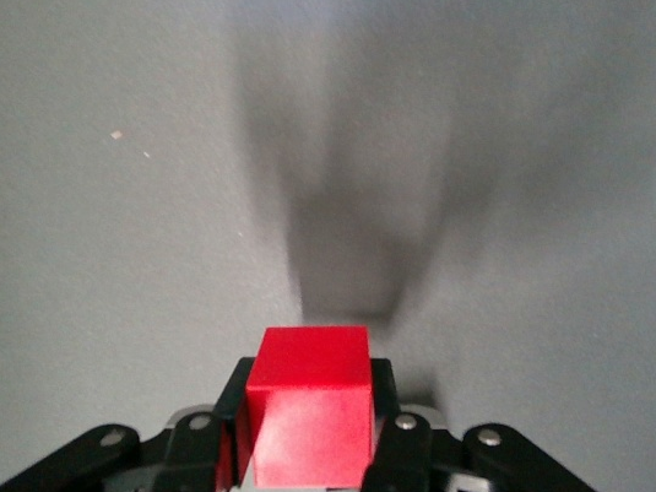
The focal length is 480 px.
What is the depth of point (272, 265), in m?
0.18
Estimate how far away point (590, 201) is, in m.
0.16
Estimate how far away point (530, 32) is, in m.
0.14
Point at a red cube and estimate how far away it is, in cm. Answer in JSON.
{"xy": [309, 392], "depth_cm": 12.8}
